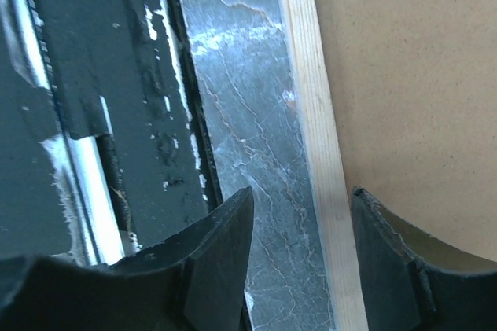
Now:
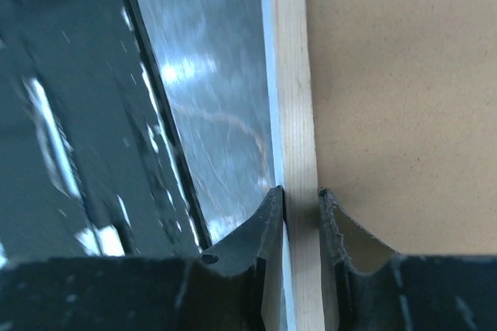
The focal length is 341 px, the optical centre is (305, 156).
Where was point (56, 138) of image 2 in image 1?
[20, 4]
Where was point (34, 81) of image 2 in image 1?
out of view
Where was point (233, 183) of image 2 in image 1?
[250, 94]
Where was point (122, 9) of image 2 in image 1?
out of view
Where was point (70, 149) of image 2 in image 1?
[39, 23]
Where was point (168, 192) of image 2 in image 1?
[166, 97]
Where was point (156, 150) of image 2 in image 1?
[155, 40]
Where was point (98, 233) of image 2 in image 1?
[72, 142]
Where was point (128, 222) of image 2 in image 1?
[111, 133]
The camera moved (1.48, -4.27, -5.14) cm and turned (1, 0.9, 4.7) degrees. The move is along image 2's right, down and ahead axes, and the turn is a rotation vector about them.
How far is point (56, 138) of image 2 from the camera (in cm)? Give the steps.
In image 1: (20, 4)
Lens distortion: small
Corrected for the turn = (20, 4) rotated by (-1, -0.9, -4.7) degrees = (1, 33)
Shift in y = 33 - 138 = -105 px
Pixels from centre = 33 - 156 = -123 px
Depth = (focal length * move down - pixels from centre * move ahead) / shift = (341 * (-4.27) - (-123) * (-5.14)) / (-105) = (-1456.07 - 632.22) / (-105) = -2088.29 / (-105) = 19.9 cm
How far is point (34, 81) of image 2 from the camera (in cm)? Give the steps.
In image 1: out of view, so can't triangulate
Depth ≈ 19.9 cm
